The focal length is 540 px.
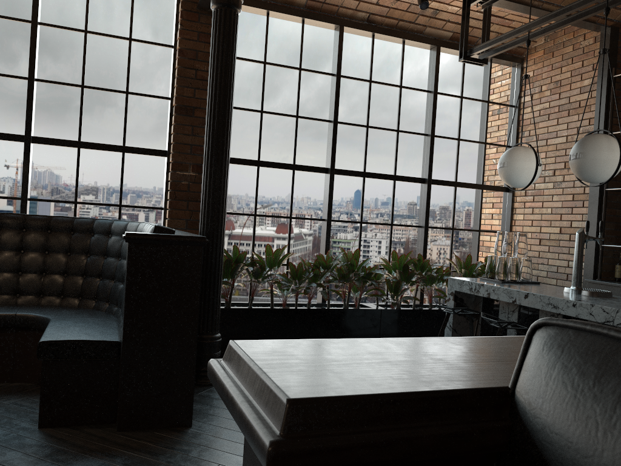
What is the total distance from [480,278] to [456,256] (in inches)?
61.2

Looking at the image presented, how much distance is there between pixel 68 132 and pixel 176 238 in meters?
2.47

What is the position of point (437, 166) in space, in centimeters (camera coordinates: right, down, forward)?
(150, -78, 636)

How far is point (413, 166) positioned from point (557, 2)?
215cm

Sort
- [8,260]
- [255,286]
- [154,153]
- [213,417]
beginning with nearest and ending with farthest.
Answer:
[213,417] < [8,260] < [154,153] < [255,286]

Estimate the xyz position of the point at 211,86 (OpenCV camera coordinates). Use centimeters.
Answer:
(-76, -112, 411)

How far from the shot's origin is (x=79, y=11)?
4942 millimetres

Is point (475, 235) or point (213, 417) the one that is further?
point (475, 235)

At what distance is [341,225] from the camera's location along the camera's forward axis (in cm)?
594

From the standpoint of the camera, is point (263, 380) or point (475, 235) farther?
point (475, 235)

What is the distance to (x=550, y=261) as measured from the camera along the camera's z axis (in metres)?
6.06

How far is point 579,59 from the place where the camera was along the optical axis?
5.85 m

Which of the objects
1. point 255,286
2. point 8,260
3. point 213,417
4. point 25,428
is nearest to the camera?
point 25,428

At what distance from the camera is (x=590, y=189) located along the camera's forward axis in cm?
560

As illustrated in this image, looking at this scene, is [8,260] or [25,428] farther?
[8,260]

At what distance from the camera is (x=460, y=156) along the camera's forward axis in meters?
6.47

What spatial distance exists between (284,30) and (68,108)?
229 cm

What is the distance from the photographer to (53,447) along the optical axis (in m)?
2.85

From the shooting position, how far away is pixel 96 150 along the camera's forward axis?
5029 millimetres

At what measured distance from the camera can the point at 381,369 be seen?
0.40 meters

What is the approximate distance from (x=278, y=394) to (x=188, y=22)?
5.32m

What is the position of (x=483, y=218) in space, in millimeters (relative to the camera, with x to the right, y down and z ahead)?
(2122, -175, 6615)

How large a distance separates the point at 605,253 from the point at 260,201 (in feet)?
11.9
